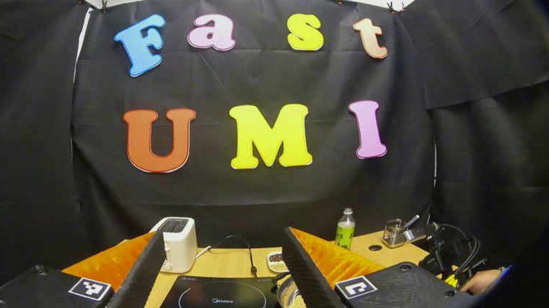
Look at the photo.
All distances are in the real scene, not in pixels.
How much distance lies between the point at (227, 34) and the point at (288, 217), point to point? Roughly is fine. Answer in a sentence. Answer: Between the point at (227, 34) and the point at (288, 217), the distance is 969 mm.
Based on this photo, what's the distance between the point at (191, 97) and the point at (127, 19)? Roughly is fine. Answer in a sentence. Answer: From the point at (191, 97) to the point at (127, 19) it is 672 mm.
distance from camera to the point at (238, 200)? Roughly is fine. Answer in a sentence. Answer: From the lens, the point at (238, 200) is about 915 mm away.
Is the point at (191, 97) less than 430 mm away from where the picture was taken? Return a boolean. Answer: false
